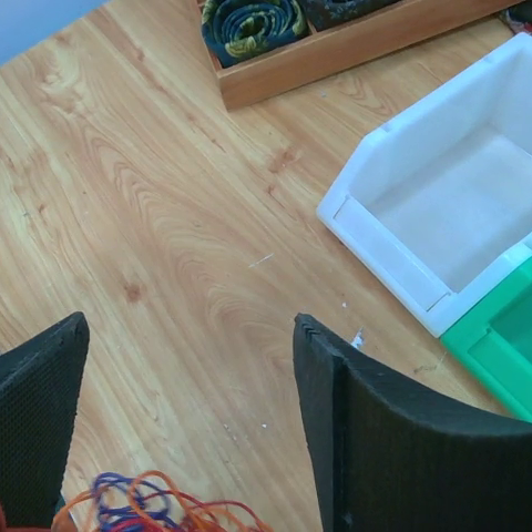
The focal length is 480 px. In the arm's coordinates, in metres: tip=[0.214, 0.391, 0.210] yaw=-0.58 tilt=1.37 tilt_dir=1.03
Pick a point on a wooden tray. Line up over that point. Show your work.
Wooden tray: at (412, 21)
Going straight down, the gripper lands at: (251, 430)
Error right in the picture ≈ 0.155 m
Error up in the picture ≈ 0.322 m
Picture right, in the arm's axes = (cos(yaw), sin(yaw)) = (cos(-0.58), sin(-0.58)) = (0.836, -0.548)
Picture up, in the arm's axes = (-sin(yaw), cos(yaw)) = (0.548, 0.836)
Move = error right * picture right + error up * picture up = 0.155 * (0.836, -0.548) + 0.322 * (0.548, 0.836) = (0.306, 0.184) m
Goal = tip + move = (0.214, 0.391) + (0.306, 0.184) = (0.520, 0.575) m
Length of the move = sqrt(0.306^2 + 0.184^2) = 0.357 m
Lined up before moving (within 0.02 m)? 0.357 >= 0.02, so no
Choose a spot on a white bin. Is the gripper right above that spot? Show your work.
White bin: at (468, 182)
Going straight down, the gripper lands at: (251, 430)
Error right in the picture ≈ 0.176 m
Error up in the picture ≈ 0.178 m
Picture right, in the arm's axes = (cos(yaw), sin(yaw)) = (cos(-0.58), sin(-0.58)) = (0.836, -0.548)
Picture up, in the arm's axes = (-sin(yaw), cos(yaw)) = (0.548, 0.836)
Move = error right * picture right + error up * picture up = 0.176 * (0.836, -0.548) + 0.178 * (0.548, 0.836) = (0.245, 0.052) m
Goal = tip + move = (0.214, 0.391) + (0.245, 0.052) = (0.459, 0.443) m
Length of the move = sqrt(0.245^2 + 0.052^2) = 0.250 m
Lined up (within 0.02 m)? 0.250 >= 0.02, so no
